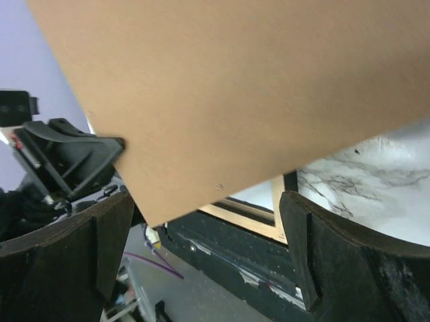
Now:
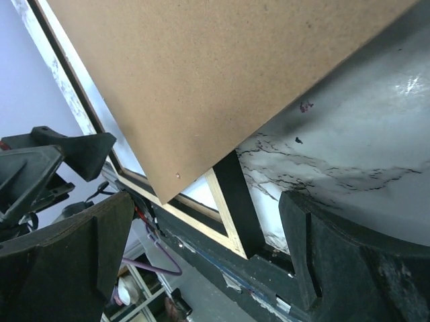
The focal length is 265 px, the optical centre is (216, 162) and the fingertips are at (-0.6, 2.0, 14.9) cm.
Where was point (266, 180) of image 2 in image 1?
[319, 180]
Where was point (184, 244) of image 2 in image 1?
[197, 247]
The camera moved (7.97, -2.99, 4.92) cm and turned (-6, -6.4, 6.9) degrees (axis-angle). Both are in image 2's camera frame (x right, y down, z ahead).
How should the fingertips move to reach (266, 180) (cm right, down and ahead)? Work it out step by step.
Same point in image 1: (319, 180)
Lens distortion: small
Corrected for the turn = (319, 180) rotated by (6, 6.4, -6.9) degrees = (355, 137)
Parallax in x = 355 − 266 = 89 px
Pixels from centre = 355 − 216 = 139 px
Depth = (focal length × move right − pixels from centre × move ahead) / parallax = (265 × 7.97 − 139 × 4.92) / 89 = (2112.05 − 683.88) / 89 = 1428.17 / 89 = 16.0 cm
Right of the camera = (x − centre x) × depth / focal length = (266 − 216) × 16.0 / 265 = 3.0 cm
Down from the camera = (y − centre y) × depth / focal length = (180 − 162) × 16.0 / 265 = 1.1 cm
From the fingertips = (right, down, depth) − fingertips = (3.0, 1.1, 16.0) − (-0.6, 2.0, 14.9) = (3.6, -0.9, 1.1) cm
Between the fingers? maybe
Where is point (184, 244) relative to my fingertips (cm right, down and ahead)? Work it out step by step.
Same point in image 1: (197, 247)
Lens distortion: small
Corrected for the turn = (197, 247) rotated by (6, 6.4, -6.9) degrees = (235, 217)
Parallax in x = 235 − 184 = 51 px
Pixels from centre = 235 − 216 = 19 px
Depth = (focal length × move right − pixels from centre × move ahead) / parallax = (265 × 7.97 − 19 × 4.92) / 51 = (2112.05 − 93.48) / 51 = 2018.57 / 51 = 39.6 cm
Right of the camera ≈ -4.9 cm
Down from the camera ≈ 12.4 cm
From the fingertips = (right, down, depth) − fingertips = (-4.9, 12.4, 39.6) − (-0.6, 2.0, 14.9) = (-4.3, 10.4, 24.7) cm
Between the fingers? no
